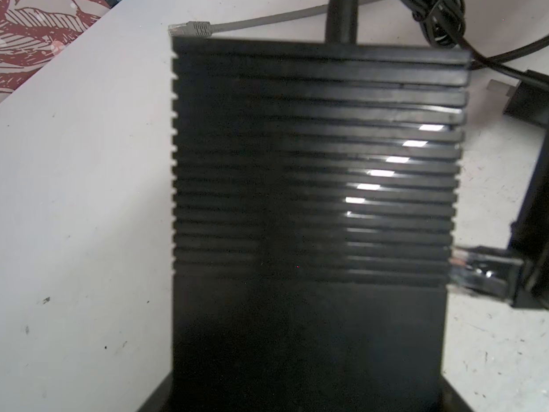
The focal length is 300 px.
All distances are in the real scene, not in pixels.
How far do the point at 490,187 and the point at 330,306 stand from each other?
0.171 meters

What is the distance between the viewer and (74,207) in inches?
11.39

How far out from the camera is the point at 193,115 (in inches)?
2.65

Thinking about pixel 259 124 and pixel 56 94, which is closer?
pixel 259 124

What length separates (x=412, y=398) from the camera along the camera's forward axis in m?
0.070

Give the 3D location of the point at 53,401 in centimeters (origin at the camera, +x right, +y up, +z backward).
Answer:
(-15.7, -13.1, -23.4)

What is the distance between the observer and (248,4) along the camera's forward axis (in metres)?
0.306

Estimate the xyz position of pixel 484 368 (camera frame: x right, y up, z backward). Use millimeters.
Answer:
(115, -82, -155)

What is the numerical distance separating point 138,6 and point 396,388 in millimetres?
434

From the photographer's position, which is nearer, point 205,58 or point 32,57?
point 205,58

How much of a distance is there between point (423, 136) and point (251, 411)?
0.072m

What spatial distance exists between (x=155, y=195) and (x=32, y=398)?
16.2 centimetres

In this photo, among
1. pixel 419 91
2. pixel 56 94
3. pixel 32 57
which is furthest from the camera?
pixel 32 57

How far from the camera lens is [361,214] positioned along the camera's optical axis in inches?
2.60

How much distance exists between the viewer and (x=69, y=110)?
1.108ft

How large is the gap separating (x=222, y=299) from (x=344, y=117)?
0.157 ft

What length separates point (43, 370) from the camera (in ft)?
0.803

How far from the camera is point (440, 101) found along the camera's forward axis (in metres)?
0.061

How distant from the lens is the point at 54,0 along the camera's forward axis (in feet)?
1.247

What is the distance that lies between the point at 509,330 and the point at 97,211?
316mm

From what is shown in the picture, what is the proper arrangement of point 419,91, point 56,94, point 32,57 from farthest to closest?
point 32,57 > point 56,94 > point 419,91

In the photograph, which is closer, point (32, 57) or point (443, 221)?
point (443, 221)

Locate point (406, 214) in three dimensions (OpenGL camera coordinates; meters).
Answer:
(0.030, -0.002, -0.065)
